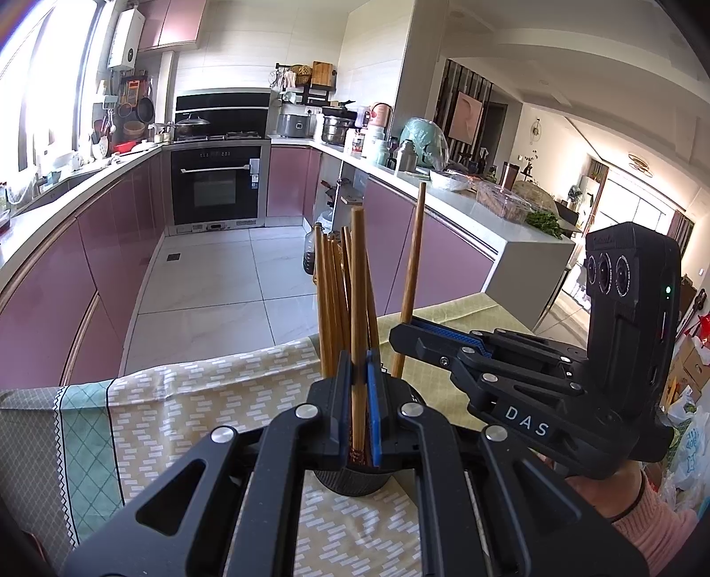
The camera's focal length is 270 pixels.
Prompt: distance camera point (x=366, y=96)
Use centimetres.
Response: 173.3 centimetres

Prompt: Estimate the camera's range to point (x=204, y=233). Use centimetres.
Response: 203.7 centimetres

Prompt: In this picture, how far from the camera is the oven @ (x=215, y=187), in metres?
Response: 1.895 metres

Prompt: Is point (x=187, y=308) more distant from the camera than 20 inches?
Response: Yep

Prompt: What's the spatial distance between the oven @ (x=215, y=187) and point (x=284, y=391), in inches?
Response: 84.2 inches

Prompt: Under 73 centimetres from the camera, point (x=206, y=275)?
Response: Nope

